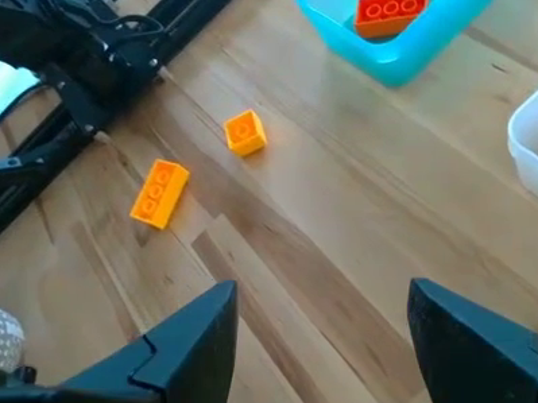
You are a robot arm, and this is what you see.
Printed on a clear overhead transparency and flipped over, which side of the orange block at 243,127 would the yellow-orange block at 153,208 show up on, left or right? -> right
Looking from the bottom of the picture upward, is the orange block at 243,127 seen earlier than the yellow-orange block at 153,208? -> no
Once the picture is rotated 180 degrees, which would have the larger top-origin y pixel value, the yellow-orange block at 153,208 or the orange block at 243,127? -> the orange block
